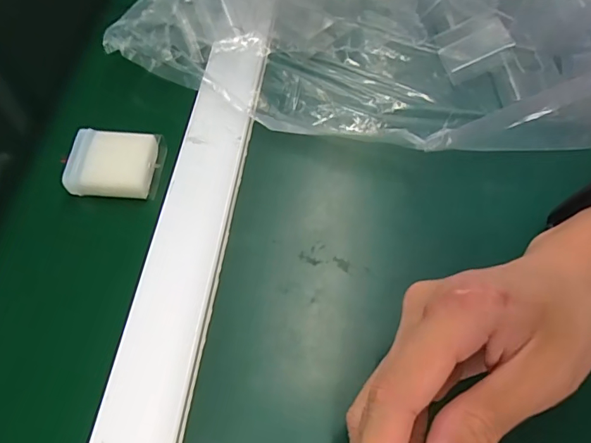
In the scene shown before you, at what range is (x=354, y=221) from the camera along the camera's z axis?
0.940 ft

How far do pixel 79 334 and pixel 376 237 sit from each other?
0.483m

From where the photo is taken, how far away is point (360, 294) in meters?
0.262

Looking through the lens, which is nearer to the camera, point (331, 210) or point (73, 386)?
point (331, 210)

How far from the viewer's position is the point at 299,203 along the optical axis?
290 mm

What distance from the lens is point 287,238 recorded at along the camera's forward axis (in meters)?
0.277

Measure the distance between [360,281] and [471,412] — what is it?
104 millimetres

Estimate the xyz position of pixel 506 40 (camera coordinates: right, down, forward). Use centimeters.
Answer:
(15.3, -13.1, 34.2)

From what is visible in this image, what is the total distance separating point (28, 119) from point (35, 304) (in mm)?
335

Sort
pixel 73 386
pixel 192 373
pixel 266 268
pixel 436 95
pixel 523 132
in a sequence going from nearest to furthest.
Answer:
pixel 192 373 < pixel 266 268 < pixel 523 132 < pixel 436 95 < pixel 73 386

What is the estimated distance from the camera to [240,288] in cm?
26.0

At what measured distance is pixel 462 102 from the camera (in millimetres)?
335

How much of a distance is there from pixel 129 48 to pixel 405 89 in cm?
19.3

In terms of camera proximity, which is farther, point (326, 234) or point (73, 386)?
point (73, 386)

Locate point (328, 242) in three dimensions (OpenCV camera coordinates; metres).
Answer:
(0.019, 0.012, 0.277)

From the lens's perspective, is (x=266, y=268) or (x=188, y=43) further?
(x=188, y=43)

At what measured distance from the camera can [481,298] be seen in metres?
0.171

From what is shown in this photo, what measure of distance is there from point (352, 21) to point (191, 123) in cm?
15.6

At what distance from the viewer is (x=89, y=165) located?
0.281m

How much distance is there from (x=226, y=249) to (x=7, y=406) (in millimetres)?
462

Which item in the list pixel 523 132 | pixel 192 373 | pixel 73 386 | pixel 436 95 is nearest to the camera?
pixel 192 373

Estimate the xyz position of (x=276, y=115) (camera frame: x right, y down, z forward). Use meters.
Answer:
(-0.013, -0.072, 0.321)

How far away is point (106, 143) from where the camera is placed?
29.0cm
